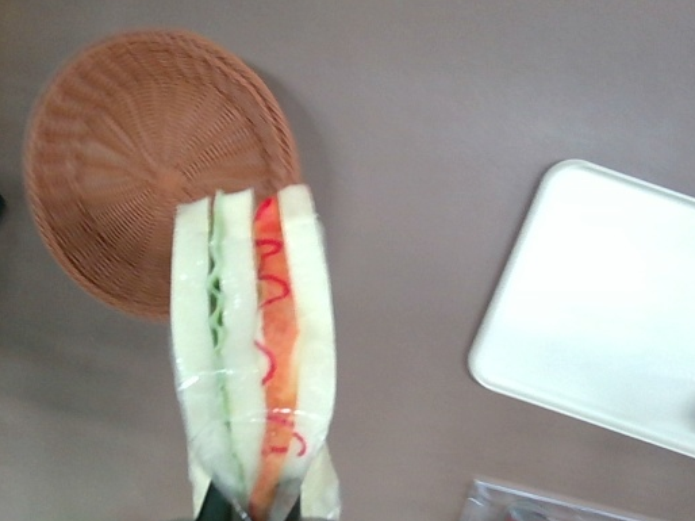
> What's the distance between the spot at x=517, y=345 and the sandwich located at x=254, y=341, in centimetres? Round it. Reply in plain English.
roughly 51cm
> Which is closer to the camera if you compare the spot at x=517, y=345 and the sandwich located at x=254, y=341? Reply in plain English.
The sandwich located at x=254, y=341 is nearer the lens.
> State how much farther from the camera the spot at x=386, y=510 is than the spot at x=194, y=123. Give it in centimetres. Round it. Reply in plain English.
9cm.
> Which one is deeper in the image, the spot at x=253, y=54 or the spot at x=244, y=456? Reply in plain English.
The spot at x=253, y=54 is the more distant one.
